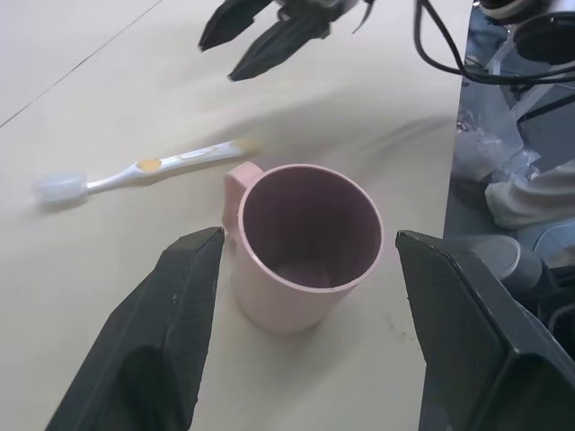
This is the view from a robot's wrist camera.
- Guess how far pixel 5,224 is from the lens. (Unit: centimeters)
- The depth is 26.2 cm.
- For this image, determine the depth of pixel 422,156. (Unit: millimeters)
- 368 mm.
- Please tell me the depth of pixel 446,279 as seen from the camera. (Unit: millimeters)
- 75 mm from the camera.
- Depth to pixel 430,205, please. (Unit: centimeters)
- Looks like 33.7 cm.
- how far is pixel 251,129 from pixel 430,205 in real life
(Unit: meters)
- Roughly 0.189 m.
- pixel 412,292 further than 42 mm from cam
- yes
